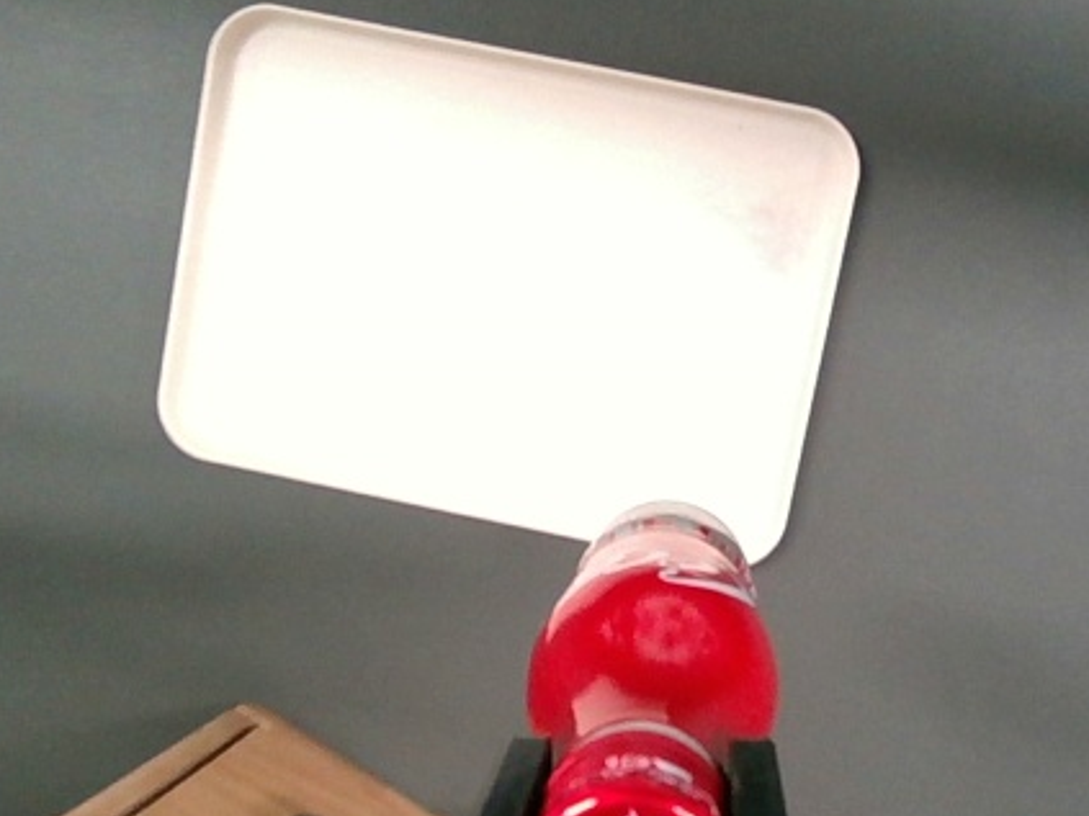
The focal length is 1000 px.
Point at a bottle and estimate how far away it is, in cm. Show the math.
Position in the image: (652, 670)
Endpoints: (549, 736), (755, 736)
Size in pixels = 755 − 549 = 206 px
Real size ≈ 3.6 cm
Distance = focal length × real size / size in pixels = 1000 × 3.6 / 206 = 17.5 cm
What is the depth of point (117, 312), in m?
0.587
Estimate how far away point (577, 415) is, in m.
0.582
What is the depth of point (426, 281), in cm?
57.8
